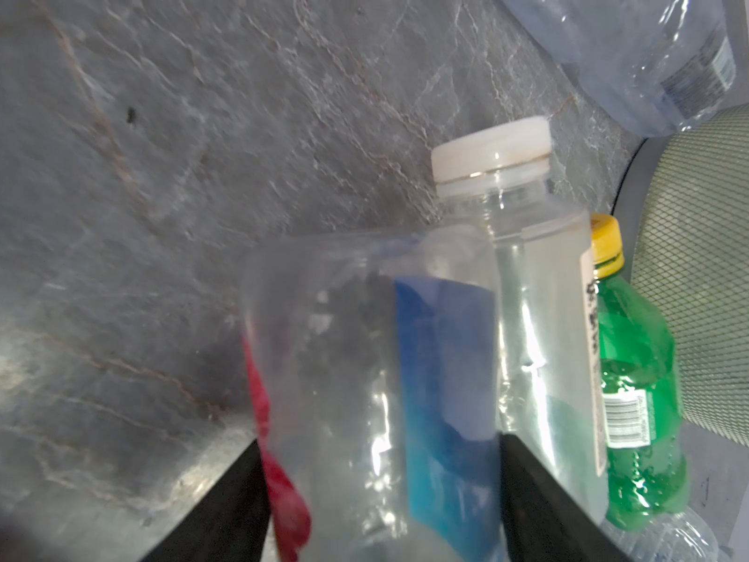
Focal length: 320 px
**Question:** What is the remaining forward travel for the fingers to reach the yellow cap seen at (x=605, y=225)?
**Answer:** 69 millimeters ahead.

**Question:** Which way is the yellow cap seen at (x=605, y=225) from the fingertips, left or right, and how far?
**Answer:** Approximately 99 millimeters right.

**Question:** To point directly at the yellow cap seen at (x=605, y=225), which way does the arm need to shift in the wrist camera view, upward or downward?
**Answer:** The answer is up.

